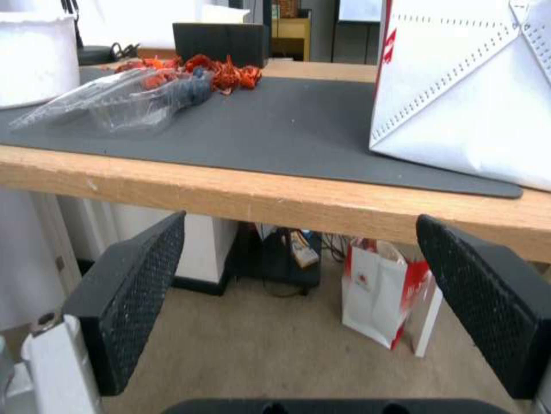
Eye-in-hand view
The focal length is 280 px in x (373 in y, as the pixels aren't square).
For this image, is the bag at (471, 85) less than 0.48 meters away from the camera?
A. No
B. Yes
B.
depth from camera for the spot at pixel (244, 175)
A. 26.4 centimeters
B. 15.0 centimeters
A.
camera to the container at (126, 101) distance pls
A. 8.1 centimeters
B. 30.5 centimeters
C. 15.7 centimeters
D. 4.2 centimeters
B.
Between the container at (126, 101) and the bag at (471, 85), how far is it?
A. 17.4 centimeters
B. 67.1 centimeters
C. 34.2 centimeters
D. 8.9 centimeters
C.
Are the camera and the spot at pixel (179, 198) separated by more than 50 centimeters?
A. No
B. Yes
A.
